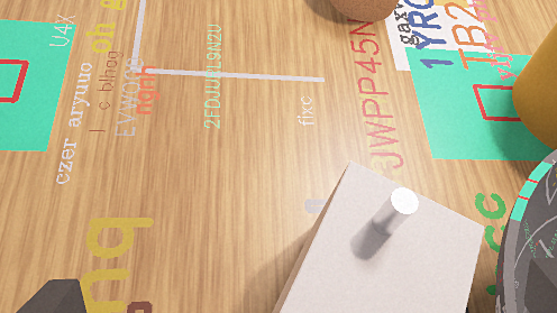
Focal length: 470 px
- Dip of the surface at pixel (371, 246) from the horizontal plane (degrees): 0 degrees
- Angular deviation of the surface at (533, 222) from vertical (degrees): 33 degrees
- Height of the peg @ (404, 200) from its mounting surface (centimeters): 2.0 cm
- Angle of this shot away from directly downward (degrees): 30 degrees
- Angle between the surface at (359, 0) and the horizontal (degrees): 86 degrees
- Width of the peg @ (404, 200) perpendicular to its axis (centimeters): 0.9 cm
